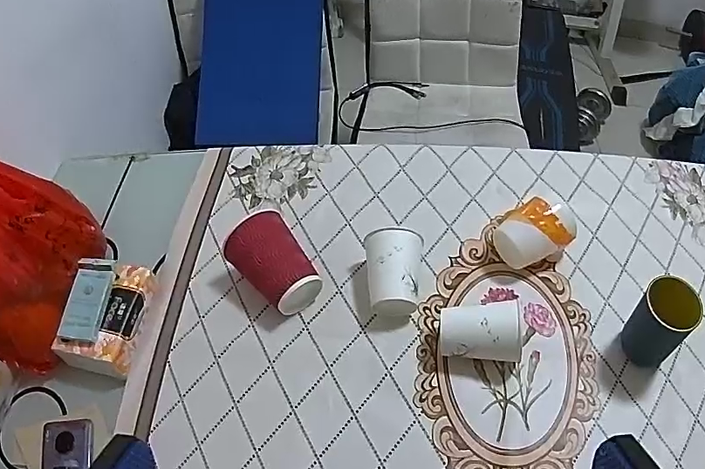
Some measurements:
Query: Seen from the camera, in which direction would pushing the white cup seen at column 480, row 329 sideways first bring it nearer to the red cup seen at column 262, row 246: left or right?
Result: left
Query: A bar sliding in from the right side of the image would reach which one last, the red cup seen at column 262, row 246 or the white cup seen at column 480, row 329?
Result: the red cup
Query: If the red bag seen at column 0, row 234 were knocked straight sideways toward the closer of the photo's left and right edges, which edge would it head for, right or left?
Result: left
